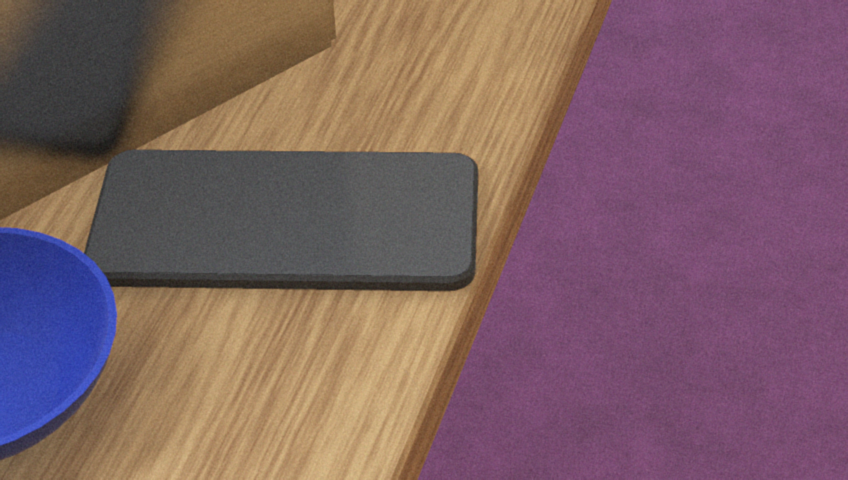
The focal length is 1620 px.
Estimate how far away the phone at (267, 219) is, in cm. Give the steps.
Actual size: about 15.8 cm
Edge pixels: (93, 217), (476, 222)
Size in pixels = sqrt((476 - 93)^2 + (222 - 217)^2) = 383 px
Distance from the camera = focal length * actual size / size in pixels = 1620 * 15.8 / 383 = 66.8 cm
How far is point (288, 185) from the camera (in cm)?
68.2
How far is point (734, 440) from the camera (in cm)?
157.2
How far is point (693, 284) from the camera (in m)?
1.72
